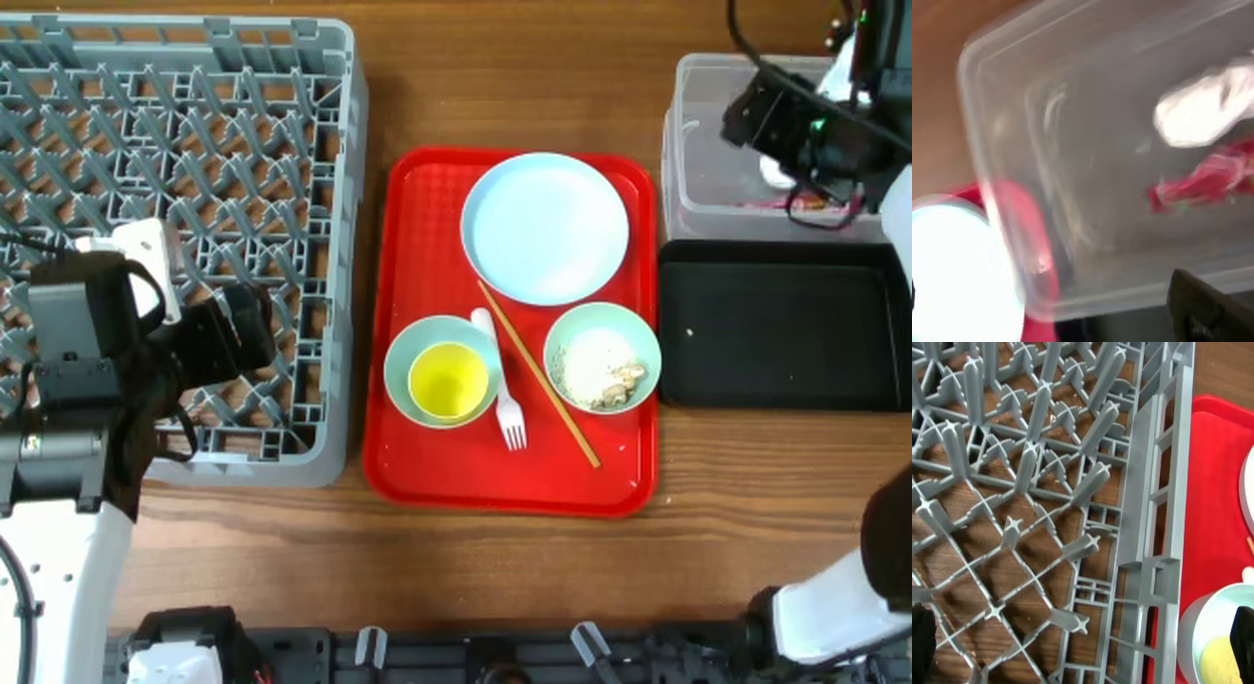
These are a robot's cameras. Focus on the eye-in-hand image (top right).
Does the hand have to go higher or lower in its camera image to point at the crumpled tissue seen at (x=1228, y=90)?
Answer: up
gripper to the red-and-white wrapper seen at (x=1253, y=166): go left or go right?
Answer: right
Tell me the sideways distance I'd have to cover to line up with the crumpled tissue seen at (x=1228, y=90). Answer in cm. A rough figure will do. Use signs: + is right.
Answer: 12
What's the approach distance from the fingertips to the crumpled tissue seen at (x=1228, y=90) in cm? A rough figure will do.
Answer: 13
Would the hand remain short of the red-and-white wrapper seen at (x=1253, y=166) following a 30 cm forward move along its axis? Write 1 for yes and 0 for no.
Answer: 0
